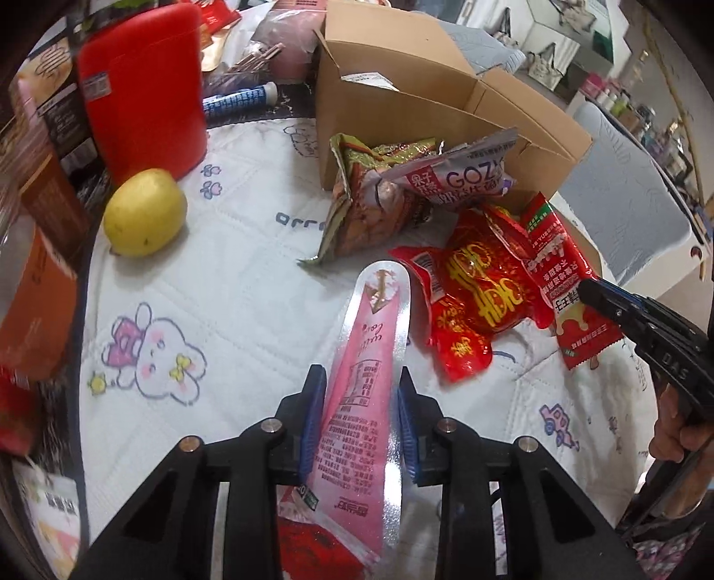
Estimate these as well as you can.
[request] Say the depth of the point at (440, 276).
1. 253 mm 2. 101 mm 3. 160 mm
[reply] 3.
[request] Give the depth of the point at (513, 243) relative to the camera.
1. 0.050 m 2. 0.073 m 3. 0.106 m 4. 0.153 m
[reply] 4.
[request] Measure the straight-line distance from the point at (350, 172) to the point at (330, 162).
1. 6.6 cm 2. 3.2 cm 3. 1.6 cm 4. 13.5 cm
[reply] 1.
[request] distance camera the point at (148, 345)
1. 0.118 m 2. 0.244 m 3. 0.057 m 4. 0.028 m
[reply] 1.
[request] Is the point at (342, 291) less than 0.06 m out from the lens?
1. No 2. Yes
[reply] 1.
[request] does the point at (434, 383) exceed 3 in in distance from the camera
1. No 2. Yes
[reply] 2.
